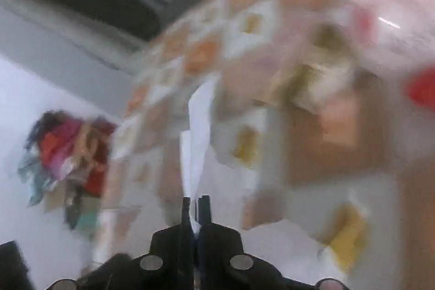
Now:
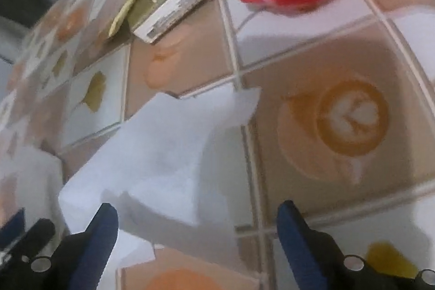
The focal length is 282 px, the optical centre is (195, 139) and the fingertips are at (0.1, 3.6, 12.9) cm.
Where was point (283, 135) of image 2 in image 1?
[429, 229]
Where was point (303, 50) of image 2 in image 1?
out of view
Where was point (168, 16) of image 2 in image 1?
[328, 88]
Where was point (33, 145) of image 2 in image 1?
[174, 182]
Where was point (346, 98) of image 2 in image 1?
out of view
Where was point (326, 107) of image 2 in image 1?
out of view
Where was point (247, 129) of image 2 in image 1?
[402, 219]
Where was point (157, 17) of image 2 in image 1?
[318, 89]
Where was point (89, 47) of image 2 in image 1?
[235, 95]
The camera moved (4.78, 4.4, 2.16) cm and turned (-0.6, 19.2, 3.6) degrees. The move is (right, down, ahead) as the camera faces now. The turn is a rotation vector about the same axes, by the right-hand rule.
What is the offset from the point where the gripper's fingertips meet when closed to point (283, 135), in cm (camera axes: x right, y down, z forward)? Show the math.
Same point in image 1: (429, 229)
Lens distortion: too large to triangulate
Estimated depth: about 12.1 cm
Right of the camera = (x - centre x) * depth / focal length = (283 - 195) * 12.1 / 282 = 3.8 cm
Down from the camera = (y - centre y) * depth / focal length = (135 - 139) * 12.1 / 282 = -0.2 cm
From the fingertips = (right, down, depth) - fingertips = (3.8, -0.2, 12.1) - (0.1, 3.6, 12.9) = (3.7, -3.8, -0.8) cm
Between the fingers? no
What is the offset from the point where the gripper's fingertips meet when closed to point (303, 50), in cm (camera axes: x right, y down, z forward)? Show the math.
Same point in image 1: out of view, so can't triangulate
Estimated depth: about 12.9 cm
Right of the camera: about 5.4 cm
Down from the camera: about -4.4 cm
From the fingertips = (right, down, depth) - fingertips = (5.4, -4.4, 12.9) - (0.1, 3.6, 12.9) = (5.3, -8.0, 0.0) cm
Between the fingers? no
